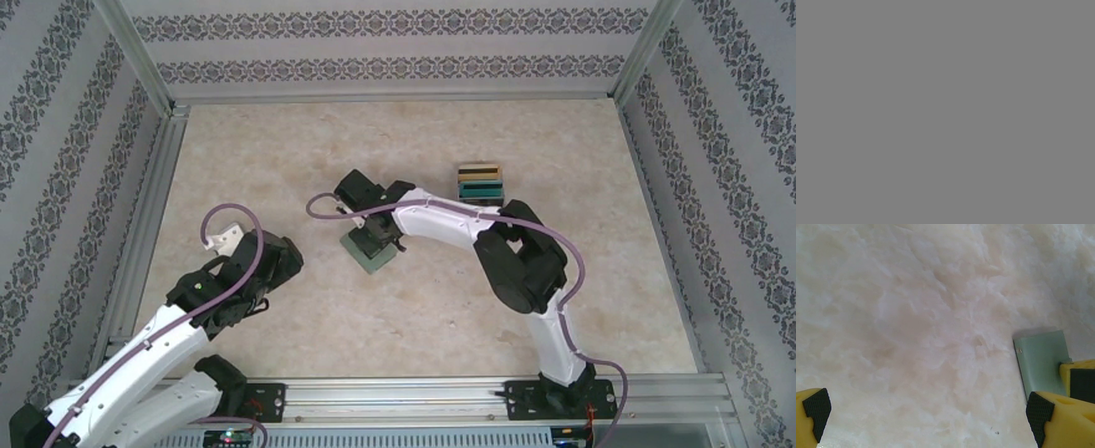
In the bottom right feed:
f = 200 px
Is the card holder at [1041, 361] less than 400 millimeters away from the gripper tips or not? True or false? True
